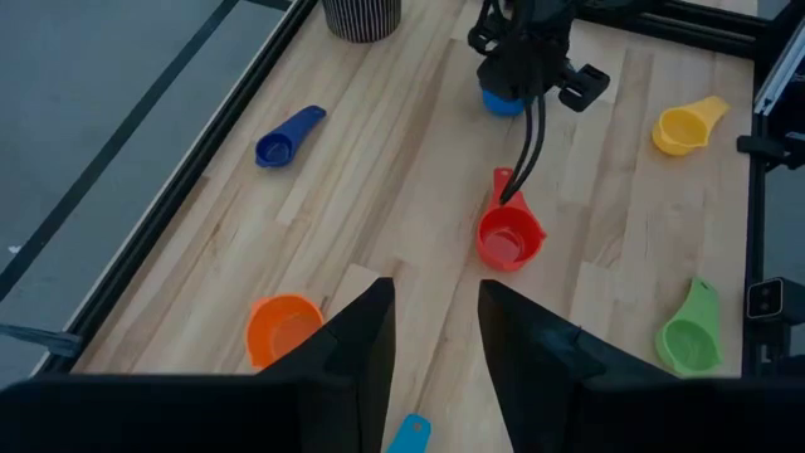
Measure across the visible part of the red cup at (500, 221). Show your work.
Physical span ≈ 6.9 cm
Endpoints: (477, 235), (528, 207)
Span in the image = sqrt((528 - 477)^2 + (235 - 207)^2) = 58 px
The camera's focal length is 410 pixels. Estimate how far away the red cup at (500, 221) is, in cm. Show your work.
Distance from the camera = focal length * physical span / span in the image = 410 * 6.9 / 58 = 48.8 cm
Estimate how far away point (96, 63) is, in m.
1.829
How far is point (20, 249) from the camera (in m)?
1.470
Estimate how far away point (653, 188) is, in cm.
55.7
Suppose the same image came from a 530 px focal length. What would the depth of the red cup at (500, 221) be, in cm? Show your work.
Distance from the camera = focal length * physical span / span in the image = 530 * 6.9 / 58 = 63.1 cm
